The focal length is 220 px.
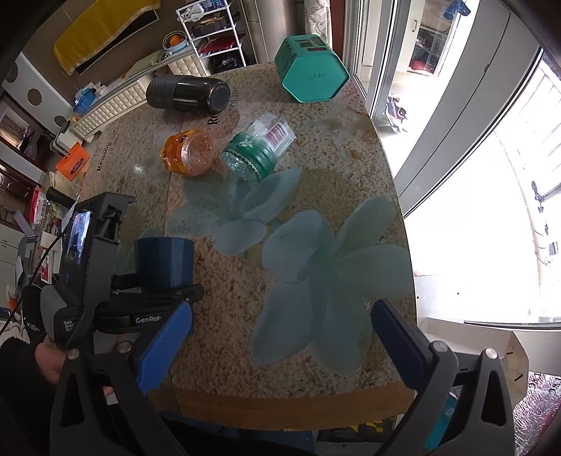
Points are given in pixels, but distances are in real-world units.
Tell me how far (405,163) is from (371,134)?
1.896ft

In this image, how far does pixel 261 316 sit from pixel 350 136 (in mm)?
275

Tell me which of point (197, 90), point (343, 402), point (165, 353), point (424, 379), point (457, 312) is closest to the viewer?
point (424, 379)

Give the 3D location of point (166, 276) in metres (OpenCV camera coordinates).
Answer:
(-0.123, 0.040, 0.201)

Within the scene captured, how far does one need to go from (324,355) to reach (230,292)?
133mm

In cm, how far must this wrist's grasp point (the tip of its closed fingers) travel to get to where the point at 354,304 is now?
13.4

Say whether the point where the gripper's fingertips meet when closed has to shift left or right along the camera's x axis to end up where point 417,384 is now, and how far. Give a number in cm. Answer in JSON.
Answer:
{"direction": "right", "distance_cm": 5.3}

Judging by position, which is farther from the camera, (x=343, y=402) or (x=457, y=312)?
(x=457, y=312)

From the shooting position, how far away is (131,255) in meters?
0.281

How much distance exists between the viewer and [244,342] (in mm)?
232

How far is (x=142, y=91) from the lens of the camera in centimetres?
129.7

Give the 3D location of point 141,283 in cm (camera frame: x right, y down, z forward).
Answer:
(-16.0, 5.2, 20.3)

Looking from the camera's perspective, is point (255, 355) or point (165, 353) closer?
point (165, 353)

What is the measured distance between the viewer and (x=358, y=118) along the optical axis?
29.0 centimetres

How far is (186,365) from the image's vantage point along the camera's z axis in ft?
0.759

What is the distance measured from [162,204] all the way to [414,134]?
4.705 feet

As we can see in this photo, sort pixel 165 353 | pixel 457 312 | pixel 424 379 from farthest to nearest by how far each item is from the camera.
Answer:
pixel 457 312
pixel 165 353
pixel 424 379

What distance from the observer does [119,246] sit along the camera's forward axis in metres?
0.289

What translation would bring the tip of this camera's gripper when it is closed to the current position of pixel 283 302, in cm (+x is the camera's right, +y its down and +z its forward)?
(0.0, 3.7, 11.0)

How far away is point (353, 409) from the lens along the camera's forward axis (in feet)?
0.635

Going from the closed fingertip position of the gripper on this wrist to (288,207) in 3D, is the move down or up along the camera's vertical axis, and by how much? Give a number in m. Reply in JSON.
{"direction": "up", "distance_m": 0.076}

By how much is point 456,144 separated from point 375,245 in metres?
0.466

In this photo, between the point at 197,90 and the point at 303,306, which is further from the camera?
the point at 197,90

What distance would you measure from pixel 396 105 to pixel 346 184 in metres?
1.074

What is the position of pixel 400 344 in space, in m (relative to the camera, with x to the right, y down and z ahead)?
(0.053, 0.048, 0.078)

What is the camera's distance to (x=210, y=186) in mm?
288

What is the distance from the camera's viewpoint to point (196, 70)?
124.7 centimetres
